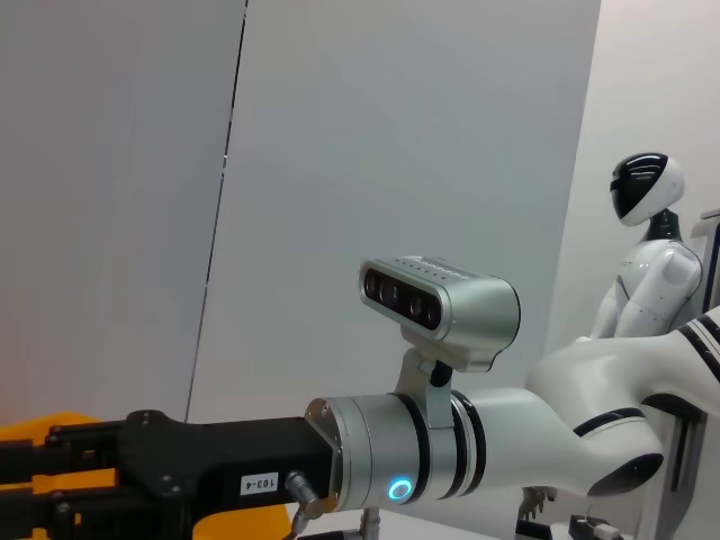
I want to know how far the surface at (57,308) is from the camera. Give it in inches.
It's about 22.3 inches away.
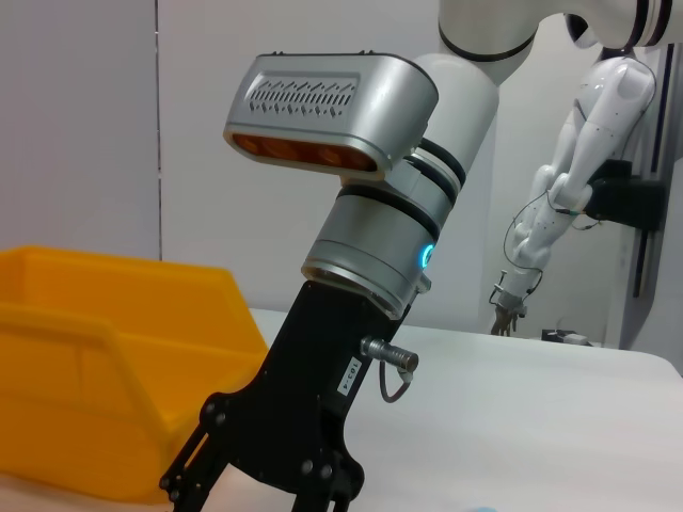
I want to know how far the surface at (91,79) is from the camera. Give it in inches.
It's about 25.8 inches away.
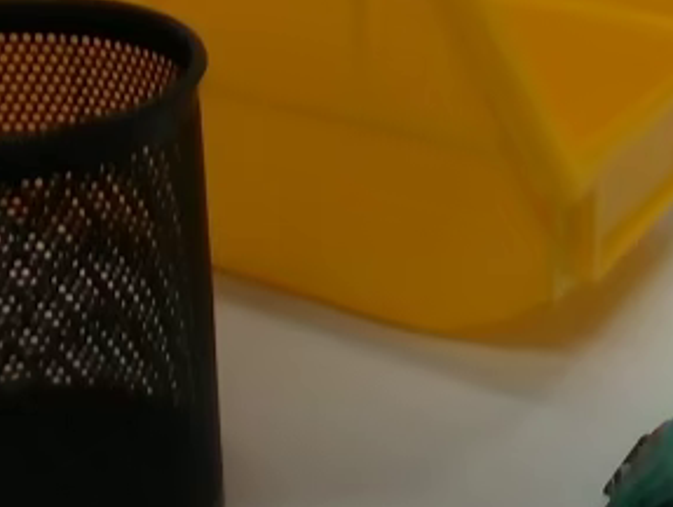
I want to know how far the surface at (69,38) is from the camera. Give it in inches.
It's about 12.1 inches away.
